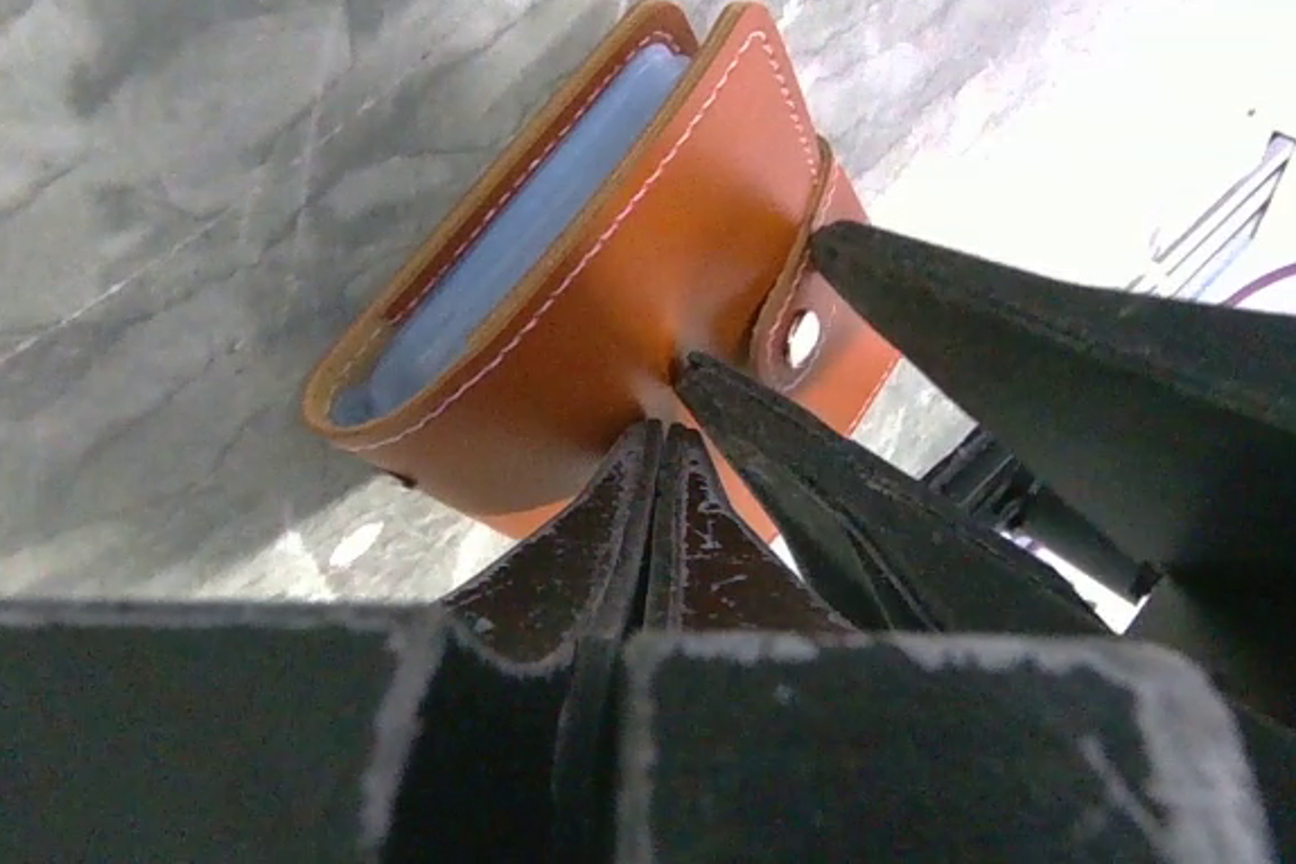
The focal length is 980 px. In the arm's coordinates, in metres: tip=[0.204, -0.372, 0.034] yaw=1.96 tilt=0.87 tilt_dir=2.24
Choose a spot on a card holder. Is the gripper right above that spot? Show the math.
Card holder: at (613, 260)
Where the gripper would land: (564, 374)
Gap right in the image ~ -0.007 m (measured in the arm's xy plane; from this camera angle, the point appears right of the landing spot)
Gap up in the image ~ 0.036 m
Image right, in the arm's axes = (cos(yaw), sin(yaw)) = (cos(1.96), sin(1.96)) = (-0.379, 0.925)
Image up, in the arm's axes = (-sin(yaw), cos(yaw)) = (-0.925, -0.379)
Move = gap right * image right + gap up * image up = -0.007 * (-0.379, 0.925) + 0.036 * (-0.925, -0.379) = (-0.031, -0.020) m
Target = tip + move = (0.204, -0.372) + (-0.031, -0.020) = (0.173, -0.392) m
Length of the move = sqrt((-0.031)**2 + (-0.020)**2) = 0.037 m
Lined up (within 0.02 m)? 0.037 >= 0.02, so no
